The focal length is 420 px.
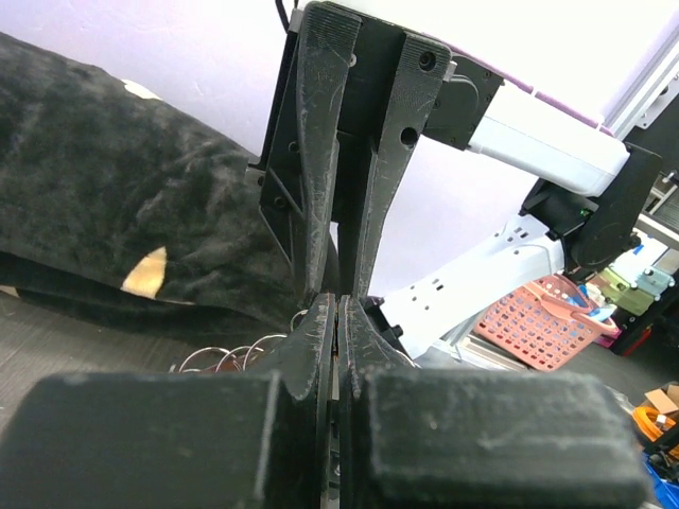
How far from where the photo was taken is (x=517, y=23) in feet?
1.977

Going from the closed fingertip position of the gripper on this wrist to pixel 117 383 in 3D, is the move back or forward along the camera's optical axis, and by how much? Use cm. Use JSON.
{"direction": "back", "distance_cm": 11.5}

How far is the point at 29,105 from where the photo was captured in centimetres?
37.2

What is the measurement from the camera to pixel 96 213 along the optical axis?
378mm

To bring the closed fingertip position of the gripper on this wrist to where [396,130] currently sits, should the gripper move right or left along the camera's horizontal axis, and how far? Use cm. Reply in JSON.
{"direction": "right", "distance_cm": 2.6}

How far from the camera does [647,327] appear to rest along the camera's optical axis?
4.186 metres

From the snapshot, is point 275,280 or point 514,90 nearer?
point 514,90

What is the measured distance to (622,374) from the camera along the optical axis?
3854 millimetres

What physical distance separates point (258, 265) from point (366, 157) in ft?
0.826

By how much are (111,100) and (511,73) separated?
55.3 cm

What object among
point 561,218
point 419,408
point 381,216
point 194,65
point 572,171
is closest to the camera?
point 419,408

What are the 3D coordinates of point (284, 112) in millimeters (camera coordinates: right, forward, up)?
(-25, 190, 66)

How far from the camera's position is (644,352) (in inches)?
172.60

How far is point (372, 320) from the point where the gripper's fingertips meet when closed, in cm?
30.5

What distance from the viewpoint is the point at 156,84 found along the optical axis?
642 millimetres

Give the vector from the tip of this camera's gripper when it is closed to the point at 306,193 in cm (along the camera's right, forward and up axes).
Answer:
(-1.1, 1.9, 4.2)

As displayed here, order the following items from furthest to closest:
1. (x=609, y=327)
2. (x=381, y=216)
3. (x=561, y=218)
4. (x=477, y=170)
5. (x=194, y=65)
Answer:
(x=609, y=327) → (x=477, y=170) → (x=194, y=65) → (x=561, y=218) → (x=381, y=216)

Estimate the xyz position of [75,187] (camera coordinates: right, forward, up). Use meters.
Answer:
(-0.240, 0.374, 0.063)

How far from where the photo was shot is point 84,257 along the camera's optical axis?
0.376 meters

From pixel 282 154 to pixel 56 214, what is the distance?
0.920 feet

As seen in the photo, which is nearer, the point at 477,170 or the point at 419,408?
the point at 419,408

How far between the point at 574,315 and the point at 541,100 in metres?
0.636

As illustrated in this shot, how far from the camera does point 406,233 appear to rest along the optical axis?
75.6 centimetres

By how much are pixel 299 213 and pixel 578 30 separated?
0.647 meters

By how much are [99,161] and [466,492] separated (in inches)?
17.39

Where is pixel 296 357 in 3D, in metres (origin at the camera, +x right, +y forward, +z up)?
(-0.009, 0.088, -0.021)

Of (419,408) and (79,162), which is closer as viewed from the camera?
(419,408)
